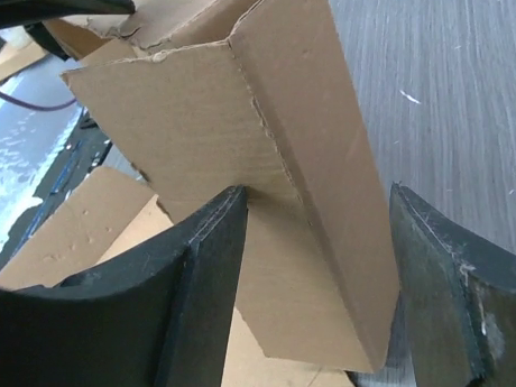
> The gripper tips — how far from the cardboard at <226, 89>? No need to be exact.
50mm from the fingertips.
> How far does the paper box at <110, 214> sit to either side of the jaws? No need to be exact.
From here, 190mm to the left.
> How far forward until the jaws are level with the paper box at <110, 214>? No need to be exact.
120mm ahead.
